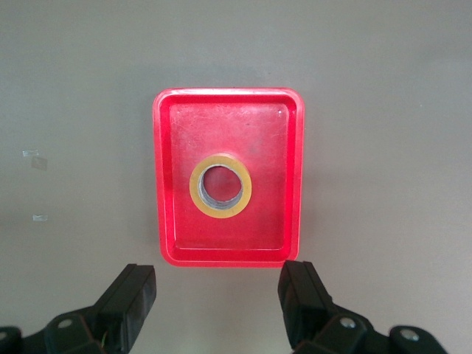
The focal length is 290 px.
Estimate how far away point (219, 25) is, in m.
0.500
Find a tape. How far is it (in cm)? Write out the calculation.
Pixel: (220, 209)
Edge pixels: (220, 154), (220, 217)
Size in pixels = 217 - 154 = 63 px
Physical size ≈ 11.3 cm
Distance = focal length · physical size / size in pixels = 290 · 11.3 / 63 = 52.0 cm
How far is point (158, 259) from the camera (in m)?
0.586
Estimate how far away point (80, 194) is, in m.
0.564
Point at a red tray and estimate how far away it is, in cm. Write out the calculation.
Pixel: (218, 136)
Edge pixels: (228, 88), (228, 266)
Size in pixels = 266 - 88 = 178 px
Physical size ≈ 33.2 cm
Distance = focal length · physical size / size in pixels = 290 · 33.2 / 178 = 54.1 cm
